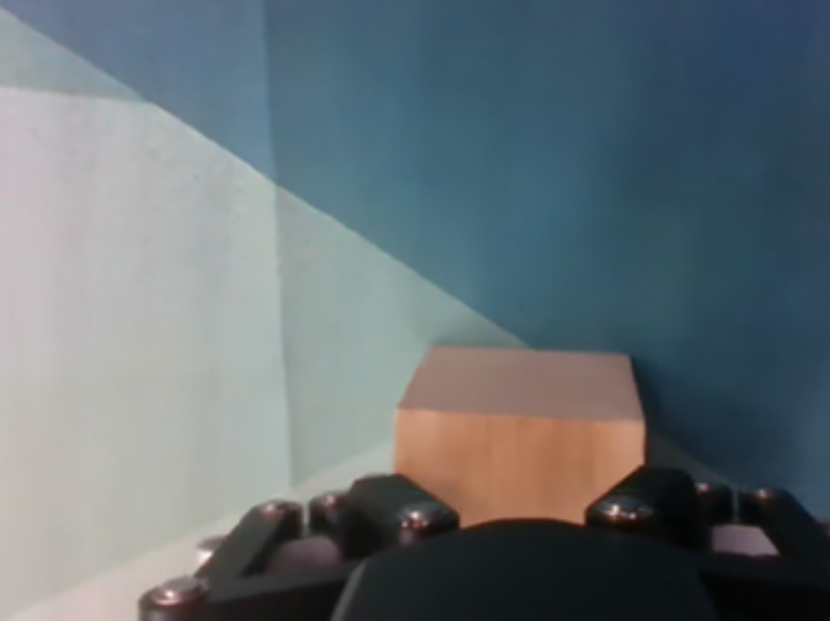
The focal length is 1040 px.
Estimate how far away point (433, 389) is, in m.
0.224
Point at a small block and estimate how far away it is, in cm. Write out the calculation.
Position in the image: (520, 433)
Edges: (396, 434), (647, 434)
Size in pixels = 647 − 396 = 251 px
True size ≈ 5.0 cm
Depth = focal length × true size / size in pixels = 1040 × 5.0 / 251 = 20.7 cm
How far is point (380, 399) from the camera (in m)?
0.295
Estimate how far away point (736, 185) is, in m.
0.286
